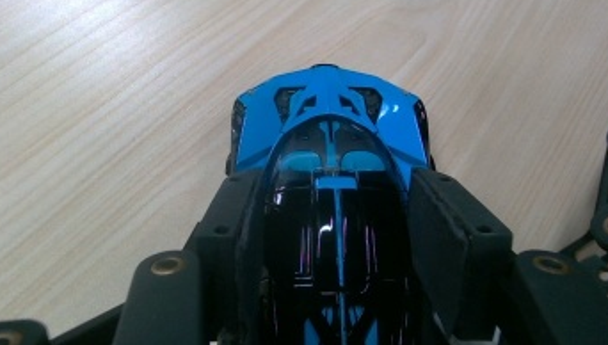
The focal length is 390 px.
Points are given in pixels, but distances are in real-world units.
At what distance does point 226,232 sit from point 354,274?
0.103 feet

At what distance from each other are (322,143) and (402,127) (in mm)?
26

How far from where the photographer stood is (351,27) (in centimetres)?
18.5

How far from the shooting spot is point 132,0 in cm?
19.1

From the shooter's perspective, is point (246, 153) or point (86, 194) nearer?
point (246, 153)

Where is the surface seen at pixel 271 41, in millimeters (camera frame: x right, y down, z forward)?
(-15, -61, 180)

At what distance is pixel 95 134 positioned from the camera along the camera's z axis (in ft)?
0.508

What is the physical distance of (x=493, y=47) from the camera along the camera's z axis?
0.181 m

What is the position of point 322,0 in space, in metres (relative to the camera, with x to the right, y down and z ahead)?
(0.009, -0.086, 0.194)

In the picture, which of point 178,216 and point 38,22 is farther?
point 38,22

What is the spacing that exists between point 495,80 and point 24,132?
201 millimetres

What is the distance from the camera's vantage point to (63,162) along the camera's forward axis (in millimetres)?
149

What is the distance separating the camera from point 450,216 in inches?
2.85

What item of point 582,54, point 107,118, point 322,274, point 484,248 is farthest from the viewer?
point 582,54

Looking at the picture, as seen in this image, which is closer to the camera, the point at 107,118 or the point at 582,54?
the point at 107,118

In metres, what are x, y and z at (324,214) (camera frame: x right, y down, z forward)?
(0.005, 0.010, 0.091)

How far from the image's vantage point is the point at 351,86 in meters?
0.135

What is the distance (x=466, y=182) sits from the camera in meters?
0.148

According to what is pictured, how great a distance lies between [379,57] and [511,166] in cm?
7.3

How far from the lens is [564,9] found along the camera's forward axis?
0.637 feet

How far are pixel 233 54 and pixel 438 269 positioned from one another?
13.6cm

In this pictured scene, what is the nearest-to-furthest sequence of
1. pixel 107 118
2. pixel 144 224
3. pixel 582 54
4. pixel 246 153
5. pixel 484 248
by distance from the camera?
pixel 484 248 < pixel 246 153 < pixel 144 224 < pixel 107 118 < pixel 582 54

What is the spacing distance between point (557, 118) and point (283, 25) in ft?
0.420
